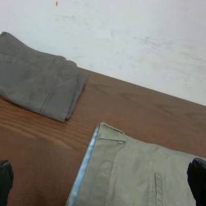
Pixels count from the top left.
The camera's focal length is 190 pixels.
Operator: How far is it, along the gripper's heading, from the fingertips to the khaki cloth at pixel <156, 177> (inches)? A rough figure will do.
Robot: The gripper's remaining advance to be level with the khaki cloth at pixel <156, 177> is 6 in.
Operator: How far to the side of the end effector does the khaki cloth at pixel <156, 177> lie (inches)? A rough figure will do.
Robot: To be in line with the khaki cloth at pixel <156, 177>, the fingertips should slide 4 in right.
